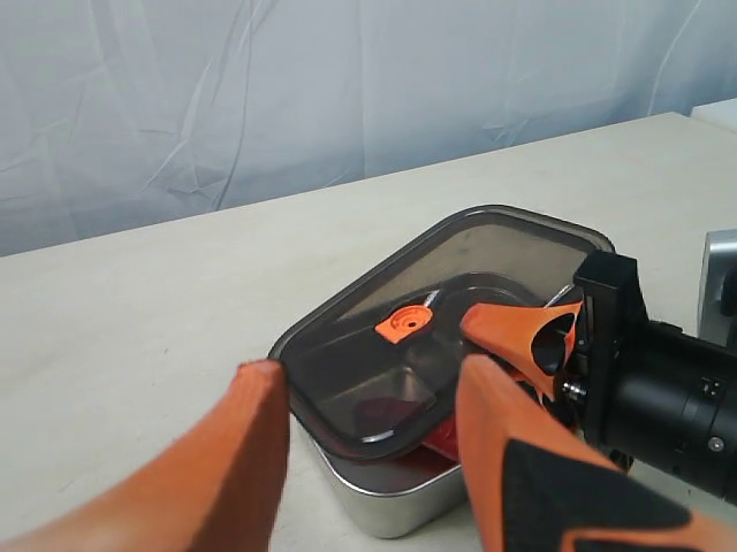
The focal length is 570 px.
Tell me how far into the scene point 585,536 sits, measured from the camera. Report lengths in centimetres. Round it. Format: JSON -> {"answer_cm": 6}
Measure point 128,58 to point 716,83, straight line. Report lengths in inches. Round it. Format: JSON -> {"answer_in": 42}
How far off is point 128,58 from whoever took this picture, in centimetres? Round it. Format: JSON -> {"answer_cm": 64}
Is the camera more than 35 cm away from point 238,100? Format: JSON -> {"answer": true}
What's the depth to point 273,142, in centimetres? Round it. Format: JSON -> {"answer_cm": 78}
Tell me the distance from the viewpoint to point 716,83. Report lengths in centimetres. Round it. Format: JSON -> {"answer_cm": 113}
